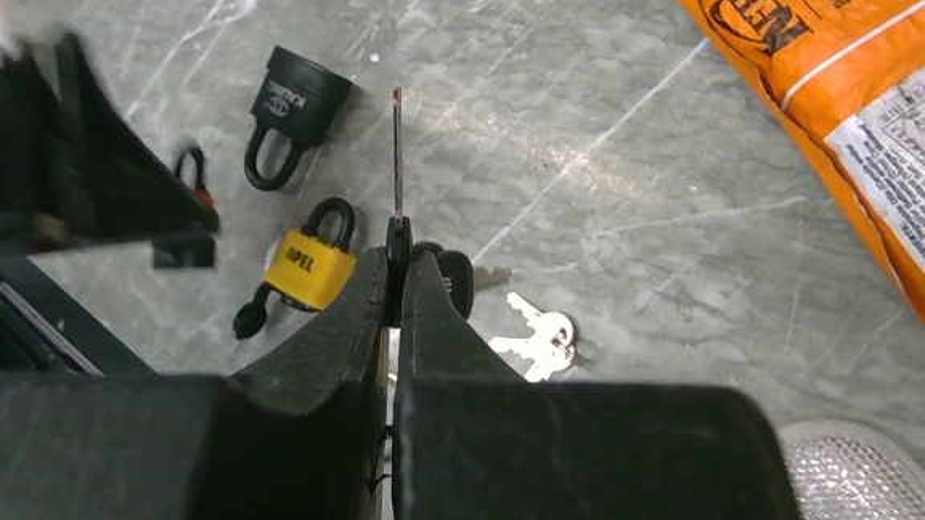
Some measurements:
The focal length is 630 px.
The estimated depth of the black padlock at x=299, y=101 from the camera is 38.3 centimeters.
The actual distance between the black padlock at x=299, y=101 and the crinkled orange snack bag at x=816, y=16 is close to 26.8 centimeters.
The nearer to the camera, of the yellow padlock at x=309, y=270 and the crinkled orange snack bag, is the crinkled orange snack bag.
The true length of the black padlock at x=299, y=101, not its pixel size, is 8.8 centimeters.
